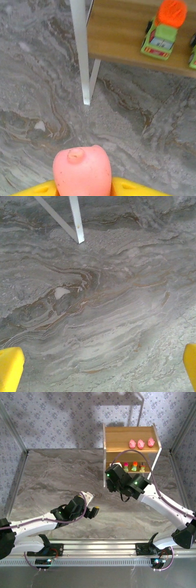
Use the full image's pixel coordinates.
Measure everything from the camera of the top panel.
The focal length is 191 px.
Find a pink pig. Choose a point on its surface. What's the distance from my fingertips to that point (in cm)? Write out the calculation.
Where the fingertips would meet: at (85, 187), depth ≈ 9.3 cm
Pink pig: at (81, 176), depth ≈ 7.8 cm
Forward = object depth - fingertip depth = 7.8 - 9.3 = -1.5 cm
Right of the fingertips ≈ -0.2 cm
Down from the fingertips ≈ -1.1 cm
Distance = sqrt(forward^2 + right^2 + down^2) = sqrt((-1.5)^2 + (-0.2)^2 + (-1.1)^2) = 1.9 cm
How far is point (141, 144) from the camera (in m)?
0.340
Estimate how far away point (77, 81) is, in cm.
37.9
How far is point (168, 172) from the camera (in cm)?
32.5
